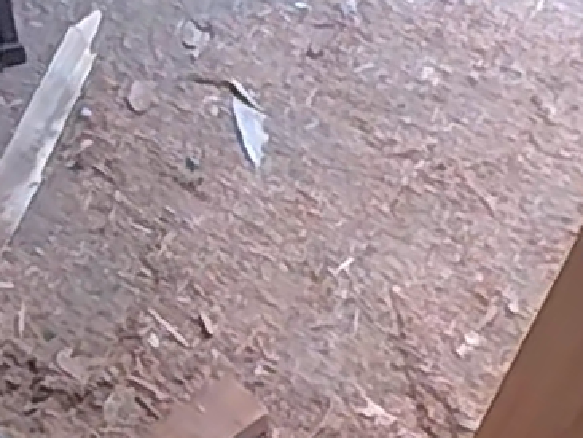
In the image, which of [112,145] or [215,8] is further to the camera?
[215,8]

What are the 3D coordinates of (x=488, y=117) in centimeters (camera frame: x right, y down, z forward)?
(26.0, -13.6, 132.5)

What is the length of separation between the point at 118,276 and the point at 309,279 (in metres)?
0.22

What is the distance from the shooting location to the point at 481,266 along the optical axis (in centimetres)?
115.9

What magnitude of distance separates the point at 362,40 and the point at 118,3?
14.67 inches

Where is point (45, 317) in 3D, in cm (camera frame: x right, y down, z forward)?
(-27.5, 11.1, 106.3)

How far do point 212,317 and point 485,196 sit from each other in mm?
383

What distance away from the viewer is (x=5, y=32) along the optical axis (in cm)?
130.9

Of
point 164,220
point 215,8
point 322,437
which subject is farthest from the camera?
point 215,8

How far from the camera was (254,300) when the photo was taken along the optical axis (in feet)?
3.62

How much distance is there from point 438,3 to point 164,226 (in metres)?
0.58

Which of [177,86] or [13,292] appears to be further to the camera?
[177,86]

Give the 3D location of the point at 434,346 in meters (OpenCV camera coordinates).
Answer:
(0.154, 0.139, 1.080)

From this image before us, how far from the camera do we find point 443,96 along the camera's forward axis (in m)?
1.34

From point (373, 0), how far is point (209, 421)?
2.453 ft

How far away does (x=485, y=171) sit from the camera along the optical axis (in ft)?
4.13

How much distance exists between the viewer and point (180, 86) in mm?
1298

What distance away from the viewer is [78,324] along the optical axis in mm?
1064

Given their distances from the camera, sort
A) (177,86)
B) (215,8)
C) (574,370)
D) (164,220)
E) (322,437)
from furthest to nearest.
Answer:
1. (215,8)
2. (177,86)
3. (164,220)
4. (322,437)
5. (574,370)

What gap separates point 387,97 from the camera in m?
1.33

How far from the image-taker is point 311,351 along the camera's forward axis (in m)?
1.06

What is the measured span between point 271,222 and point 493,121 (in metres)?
0.35

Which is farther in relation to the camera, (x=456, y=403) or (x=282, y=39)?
(x=282, y=39)
